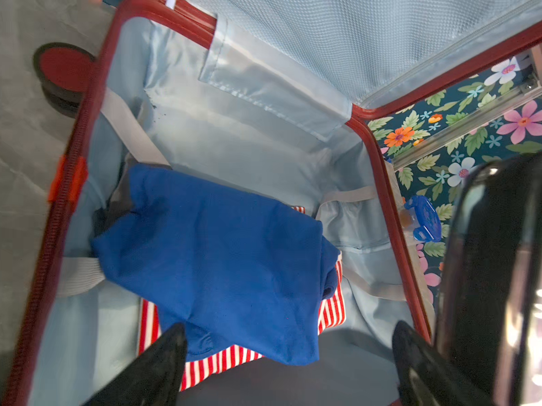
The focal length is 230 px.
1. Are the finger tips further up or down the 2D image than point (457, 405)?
Up
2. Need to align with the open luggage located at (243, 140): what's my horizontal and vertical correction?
7.9 centimetres to the left / 0.7 centimetres up
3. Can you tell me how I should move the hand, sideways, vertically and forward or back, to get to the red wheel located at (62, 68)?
22.6 centimetres to the left / 10.1 centimetres up / 20.0 centimetres forward
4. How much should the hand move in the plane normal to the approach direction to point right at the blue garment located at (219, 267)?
7.2 centimetres to the left / 6.7 centimetres down
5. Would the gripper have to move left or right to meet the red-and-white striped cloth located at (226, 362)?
Left
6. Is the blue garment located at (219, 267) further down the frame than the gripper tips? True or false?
False
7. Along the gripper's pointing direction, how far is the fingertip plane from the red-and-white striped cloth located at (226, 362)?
8.8 centimetres
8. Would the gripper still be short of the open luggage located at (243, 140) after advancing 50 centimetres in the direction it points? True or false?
False
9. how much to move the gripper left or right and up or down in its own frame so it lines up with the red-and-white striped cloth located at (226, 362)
7.0 centimetres to the left / 16.4 centimetres down
